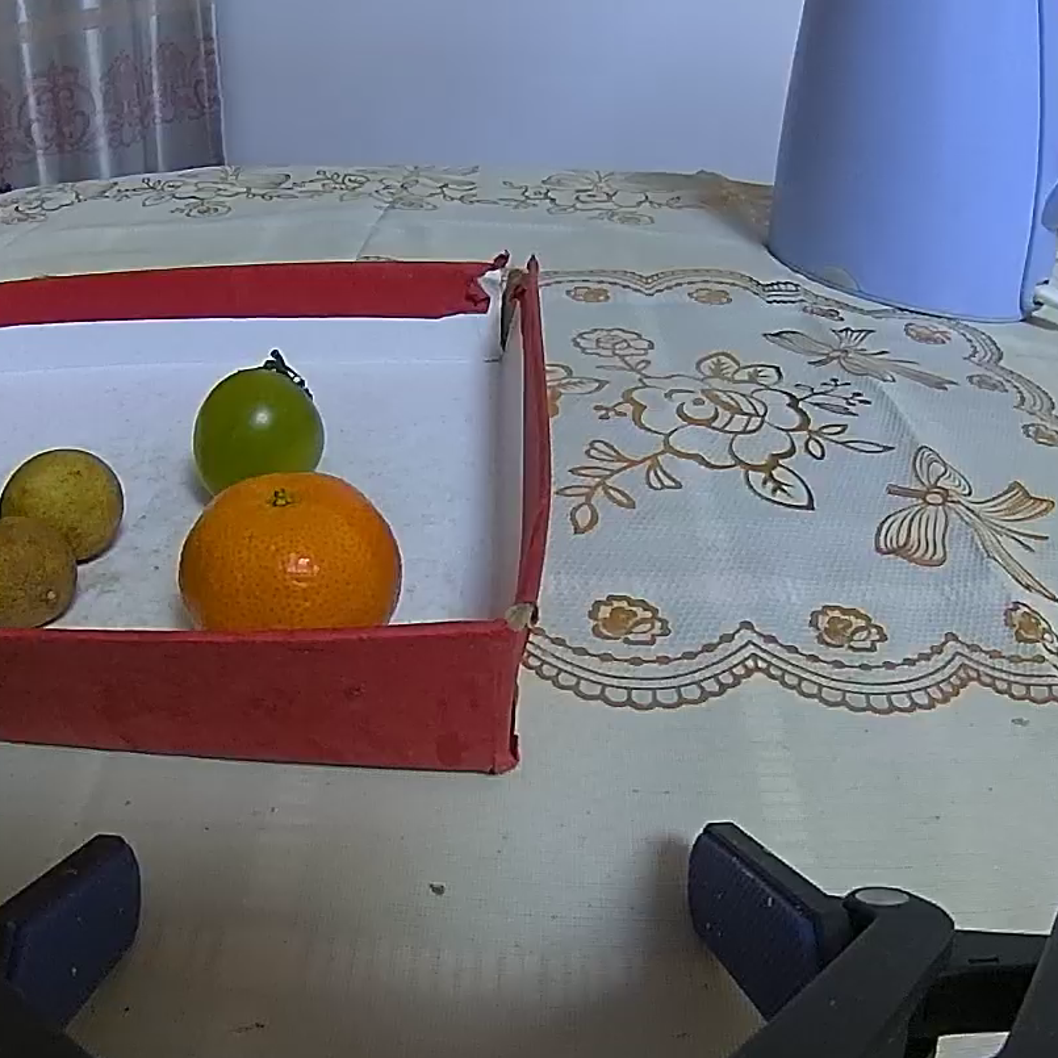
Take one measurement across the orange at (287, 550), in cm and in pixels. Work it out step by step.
Real span: about 4.2 cm
Edge pixels: (181, 553), (398, 548)
Span in the image = sqrt((398 - 181)^2 + (553 - 548)^2) = 217 px
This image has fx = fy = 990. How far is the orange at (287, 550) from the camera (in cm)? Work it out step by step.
Depth = focal length * real span / span in the image = 990 * 4.2 / 217 = 19.2 cm
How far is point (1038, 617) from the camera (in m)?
0.21
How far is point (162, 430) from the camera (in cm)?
28.8
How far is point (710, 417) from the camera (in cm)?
29.2
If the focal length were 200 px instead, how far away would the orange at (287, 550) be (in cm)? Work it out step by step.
Depth = focal length * real span / span in the image = 200 * 4.2 / 217 = 3.9 cm
